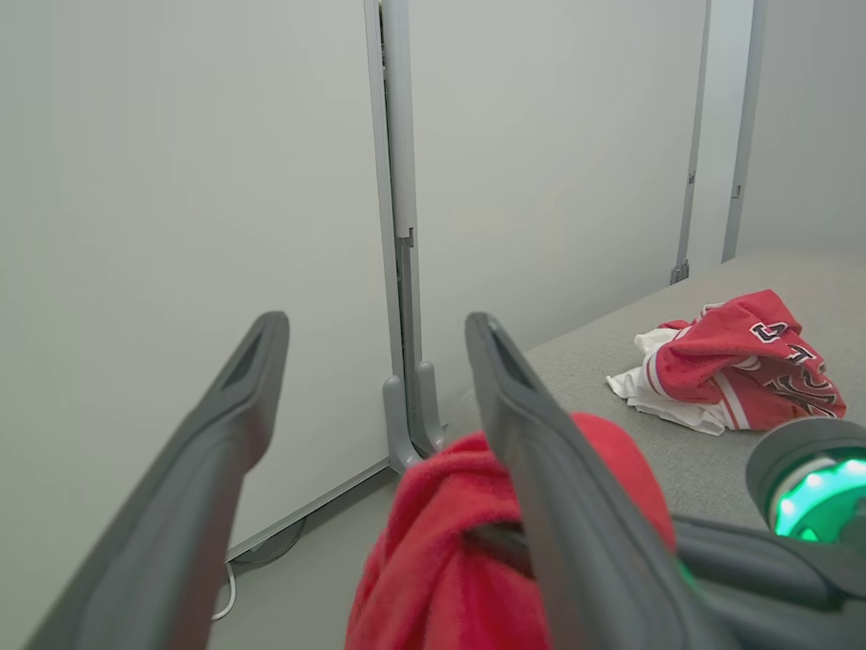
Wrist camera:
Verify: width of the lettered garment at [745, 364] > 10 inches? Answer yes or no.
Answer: No.
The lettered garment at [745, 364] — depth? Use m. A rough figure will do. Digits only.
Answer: 0.41
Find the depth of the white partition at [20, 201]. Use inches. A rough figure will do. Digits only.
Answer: 19
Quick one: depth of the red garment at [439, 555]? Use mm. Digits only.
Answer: 88
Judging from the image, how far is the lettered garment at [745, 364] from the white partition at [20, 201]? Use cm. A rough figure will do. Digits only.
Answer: 72
